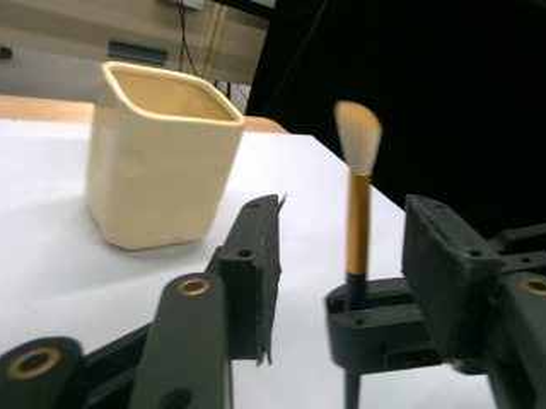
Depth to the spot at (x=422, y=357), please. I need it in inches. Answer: approximately 4.9 in
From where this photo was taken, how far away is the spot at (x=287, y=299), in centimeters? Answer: approximately 28.2 cm
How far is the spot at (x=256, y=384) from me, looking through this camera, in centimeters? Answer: approximately 21.7 cm
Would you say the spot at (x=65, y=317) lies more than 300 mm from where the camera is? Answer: no
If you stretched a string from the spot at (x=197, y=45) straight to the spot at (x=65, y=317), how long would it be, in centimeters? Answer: approximately 143.2 cm
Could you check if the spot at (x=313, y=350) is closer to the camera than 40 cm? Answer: yes
